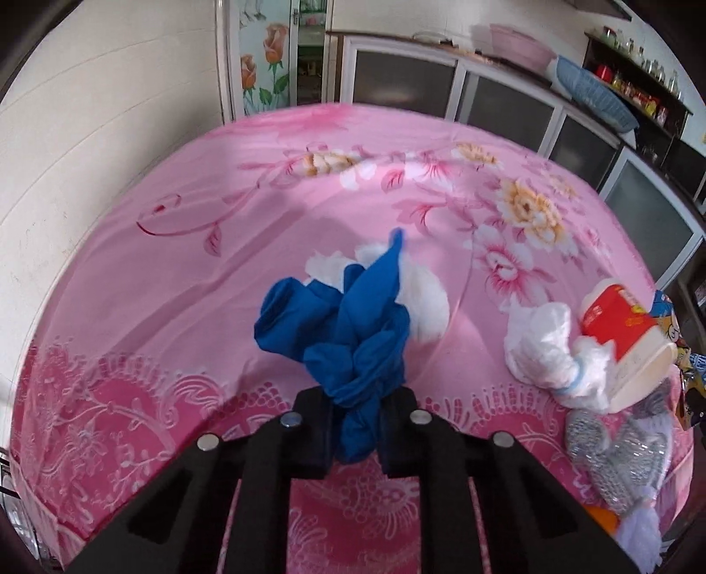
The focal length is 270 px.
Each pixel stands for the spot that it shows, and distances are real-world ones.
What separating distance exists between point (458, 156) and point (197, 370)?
1.268ft

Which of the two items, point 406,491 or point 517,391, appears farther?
point 517,391

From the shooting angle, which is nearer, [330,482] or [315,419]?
[315,419]

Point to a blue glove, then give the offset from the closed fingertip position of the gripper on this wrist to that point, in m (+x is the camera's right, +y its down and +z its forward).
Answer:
(353, 326), offset (0.001, -0.026, -0.037)

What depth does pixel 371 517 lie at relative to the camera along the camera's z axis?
3.83 inches

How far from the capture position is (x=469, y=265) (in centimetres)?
19.9

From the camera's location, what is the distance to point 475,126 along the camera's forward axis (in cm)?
85.3

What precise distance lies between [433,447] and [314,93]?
9.130 feet

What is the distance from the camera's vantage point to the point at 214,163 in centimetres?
25.2

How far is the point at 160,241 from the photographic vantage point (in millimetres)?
175

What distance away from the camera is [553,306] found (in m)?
0.131

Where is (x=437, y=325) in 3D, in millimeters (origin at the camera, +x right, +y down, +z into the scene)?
(40, 12, 124)

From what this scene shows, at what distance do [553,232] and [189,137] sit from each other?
1606mm

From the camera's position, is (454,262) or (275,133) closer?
(454,262)

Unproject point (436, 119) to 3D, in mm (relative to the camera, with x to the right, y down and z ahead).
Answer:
(164, -352, 427)

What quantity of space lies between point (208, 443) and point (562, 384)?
171 millimetres

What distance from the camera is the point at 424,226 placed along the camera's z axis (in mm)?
219

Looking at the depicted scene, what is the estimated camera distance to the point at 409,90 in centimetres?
78.5
